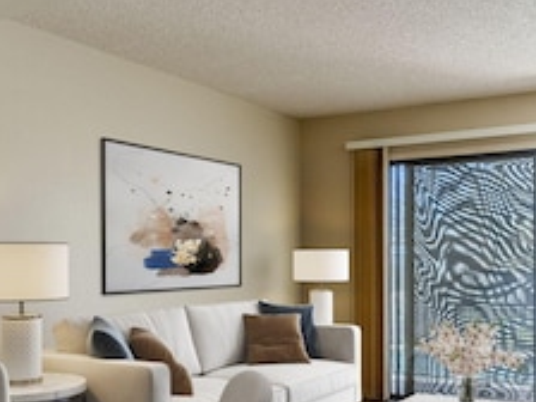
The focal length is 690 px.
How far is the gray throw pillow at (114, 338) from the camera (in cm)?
352.7
